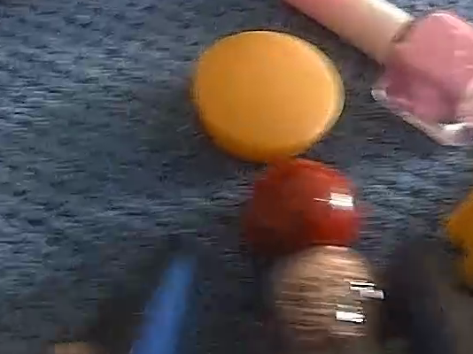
Pulling the glitter nail polish bottle located at (318, 316) to centre it in the picture: is the leading edge its left or right side? -> left
Which side of the photo, bottom or top, should a crop start from so that the glitter nail polish bottle located at (318, 316) disappears before the round red cap located at (301, 213)? -> bottom
Gust hitting the glitter nail polish bottle located at (318, 316) on its centre-facing side: would it move left or right in the photo? -> right
